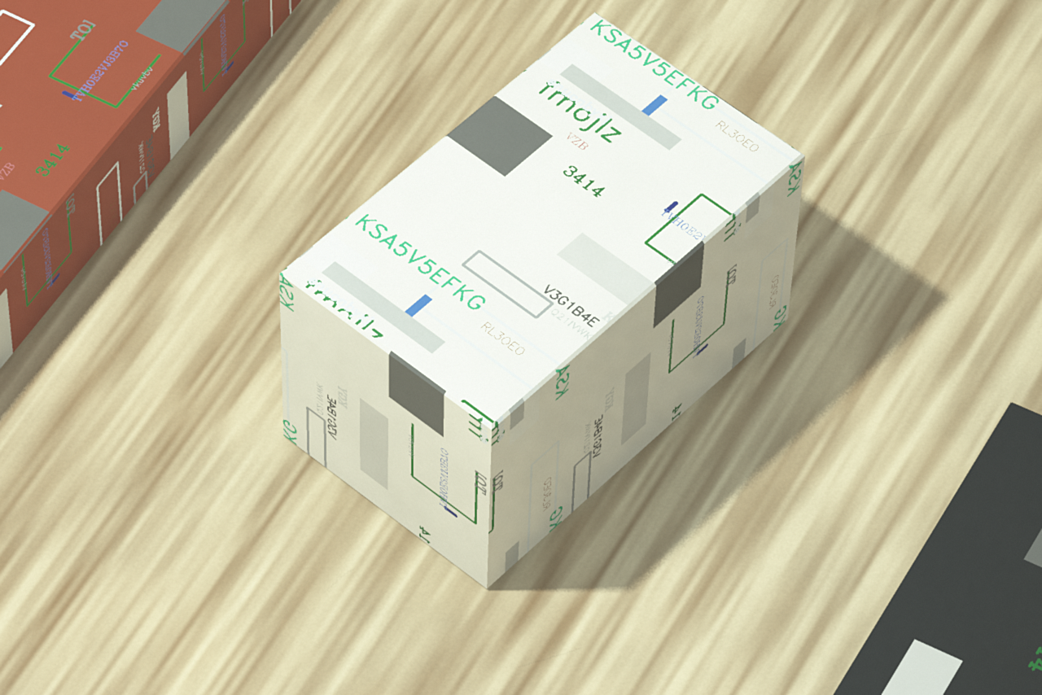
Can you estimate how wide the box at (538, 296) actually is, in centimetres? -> About 10 centimetres, judging by the image.
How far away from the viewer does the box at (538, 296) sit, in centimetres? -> 118 centimetres.
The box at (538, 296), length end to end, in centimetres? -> About 14 centimetres, I think.
